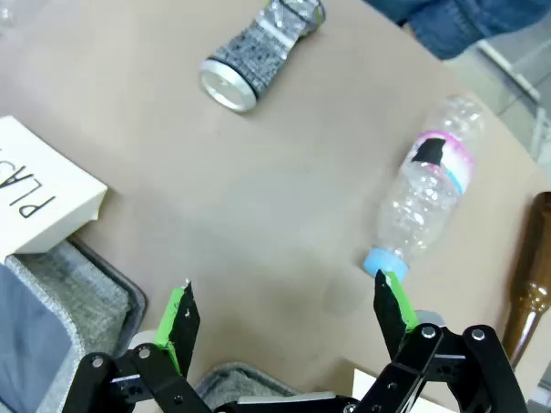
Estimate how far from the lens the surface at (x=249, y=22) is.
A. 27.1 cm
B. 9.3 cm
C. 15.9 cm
A

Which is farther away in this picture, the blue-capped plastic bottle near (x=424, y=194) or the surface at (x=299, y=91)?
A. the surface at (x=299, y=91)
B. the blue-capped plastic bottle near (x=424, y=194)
A

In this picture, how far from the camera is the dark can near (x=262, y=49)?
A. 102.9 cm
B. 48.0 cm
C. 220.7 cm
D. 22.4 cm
D

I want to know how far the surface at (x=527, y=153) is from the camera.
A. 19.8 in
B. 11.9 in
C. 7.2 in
B

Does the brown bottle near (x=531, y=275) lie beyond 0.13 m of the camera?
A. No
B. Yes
B

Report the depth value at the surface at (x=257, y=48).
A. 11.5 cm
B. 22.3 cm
B

